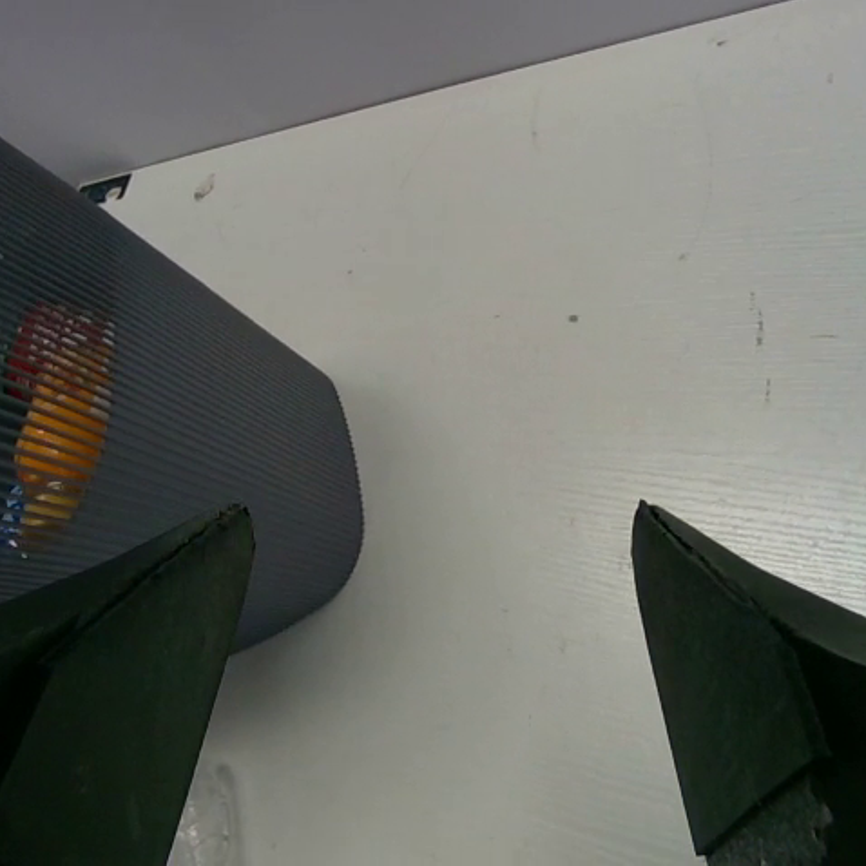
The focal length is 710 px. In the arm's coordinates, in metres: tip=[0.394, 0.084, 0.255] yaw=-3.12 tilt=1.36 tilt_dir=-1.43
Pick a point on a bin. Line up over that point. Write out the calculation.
Bin: pixel (86, 403)
Where the gripper would land: (706, 664)
Gap right in the image ≈ -0.197 m
Gap up in the image ≈ 0.093 m
Image right, in the arm's axes = (cos(yaw), sin(yaw)) = (cos(-3.12), sin(-3.12)) = (-1.000, -0.022)
Image up, in the arm's axes = (-sin(yaw), cos(yaw)) = (0.022, -1.000)
Move = gap right × image right + gap up × image up = -0.197 × (-1.000, -0.022) + 0.093 × (0.022, -1.000) = (0.199, -0.089) m
Target = tip + move = (0.394, 0.084) + (0.199, -0.089) = (0.593, -0.005) m
Distance to move = √(0.199² + (-0.089)²) = 0.218 m
Lined up before the move (within 0.02 m)? 0.218 ≥ 0.02, so no
